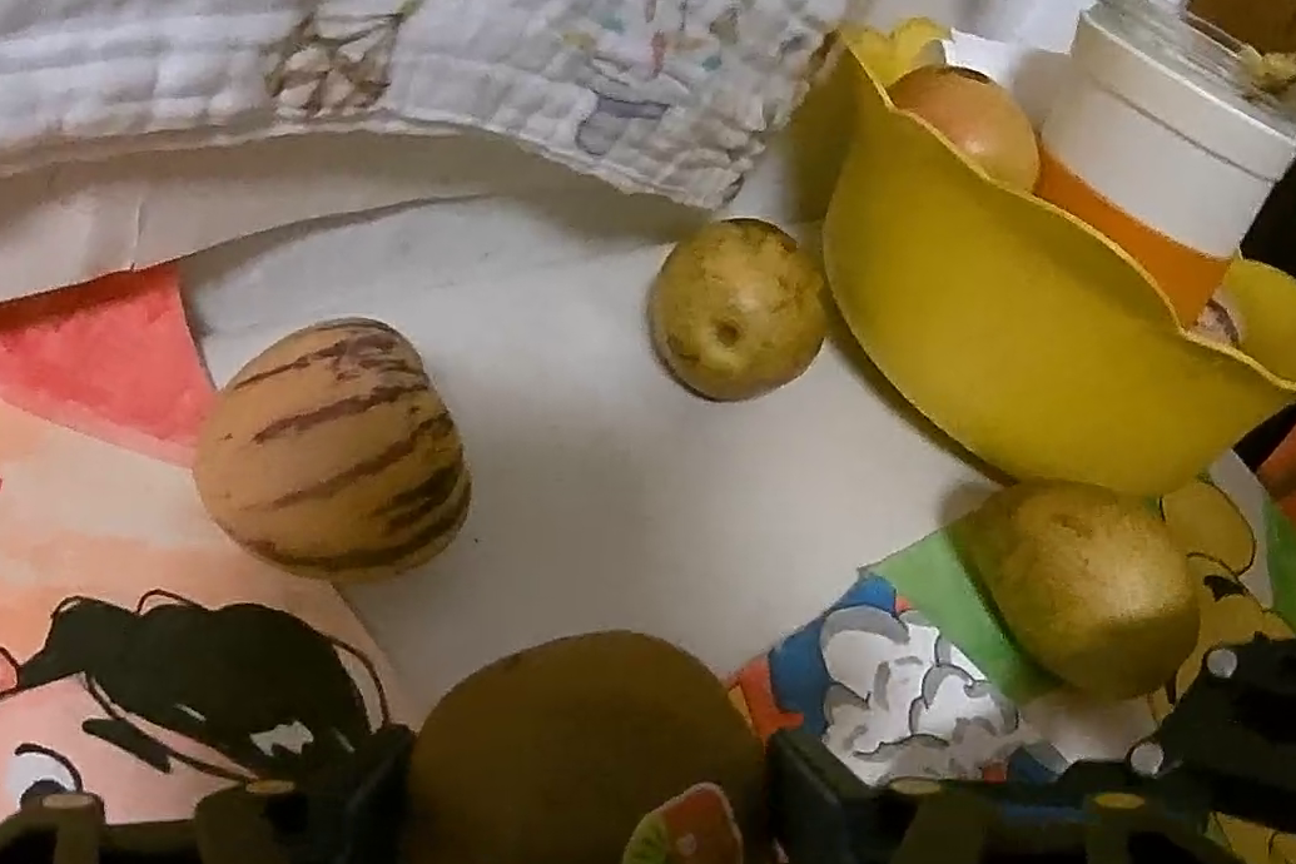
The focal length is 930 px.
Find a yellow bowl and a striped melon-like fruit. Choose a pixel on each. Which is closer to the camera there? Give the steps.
Yellow bowl: pixel (1023, 329), depth ≈ 23.9 cm
Striped melon-like fruit: pixel (334, 448), depth ≈ 16.1 cm
Depths: 16.1 < 23.9
Closer: striped melon-like fruit
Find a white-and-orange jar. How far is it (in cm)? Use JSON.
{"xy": [1166, 148], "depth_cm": 21.9}
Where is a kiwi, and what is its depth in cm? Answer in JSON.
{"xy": [585, 812], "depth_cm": 12.3}
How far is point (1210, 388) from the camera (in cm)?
22.1
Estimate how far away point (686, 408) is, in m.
0.27
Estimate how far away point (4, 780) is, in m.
0.14
